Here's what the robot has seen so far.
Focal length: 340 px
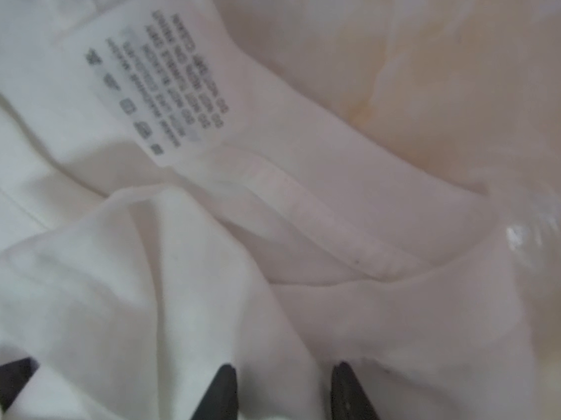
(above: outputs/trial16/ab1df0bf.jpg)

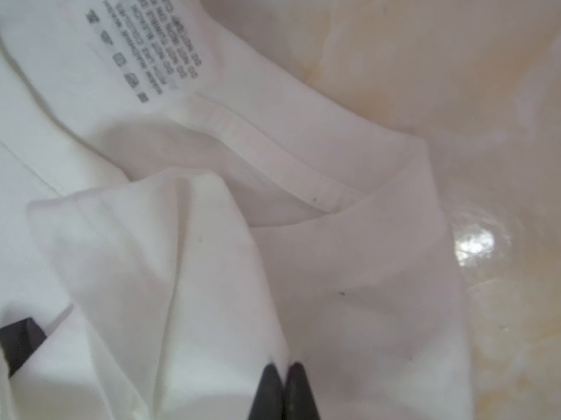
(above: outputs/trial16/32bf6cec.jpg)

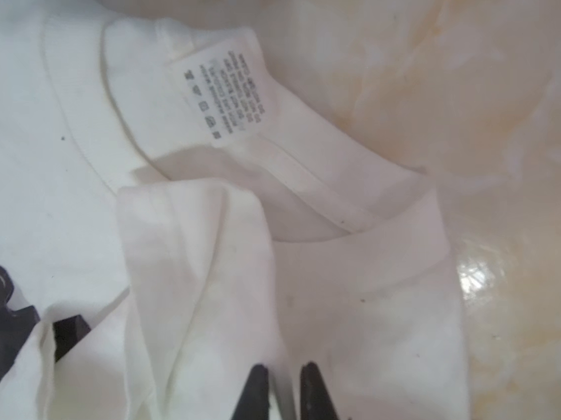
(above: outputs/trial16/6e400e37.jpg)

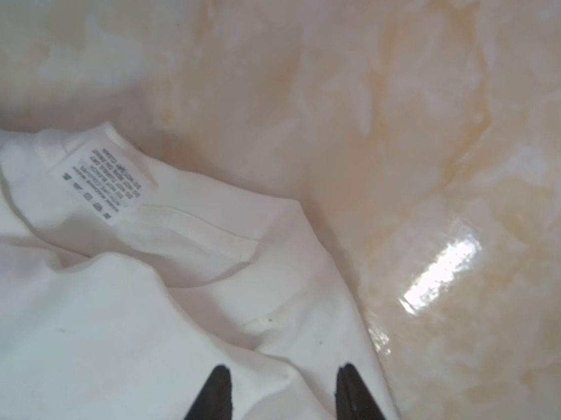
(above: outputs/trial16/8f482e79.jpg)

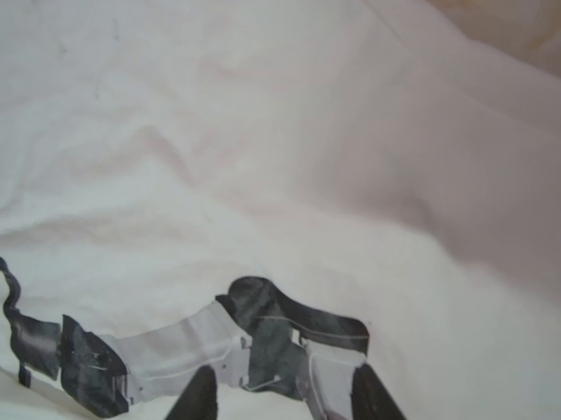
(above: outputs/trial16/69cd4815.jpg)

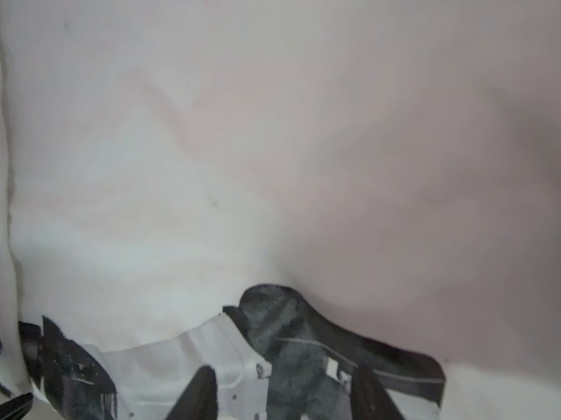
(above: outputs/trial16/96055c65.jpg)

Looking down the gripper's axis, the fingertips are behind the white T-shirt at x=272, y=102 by 49 mm.
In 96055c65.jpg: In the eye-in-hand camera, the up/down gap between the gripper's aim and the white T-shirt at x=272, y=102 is 63 mm up.
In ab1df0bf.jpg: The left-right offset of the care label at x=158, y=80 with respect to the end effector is 23 mm left.
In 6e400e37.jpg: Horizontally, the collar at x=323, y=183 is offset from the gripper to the right.
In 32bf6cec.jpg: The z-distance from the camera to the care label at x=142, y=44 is 83 mm.
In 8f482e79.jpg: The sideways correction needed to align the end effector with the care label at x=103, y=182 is 68 mm left.
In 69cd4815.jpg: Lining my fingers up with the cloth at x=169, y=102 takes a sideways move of 54 mm left.
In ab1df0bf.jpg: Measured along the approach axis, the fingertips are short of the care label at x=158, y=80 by 7 mm.
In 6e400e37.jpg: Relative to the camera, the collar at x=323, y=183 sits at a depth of 131 mm.
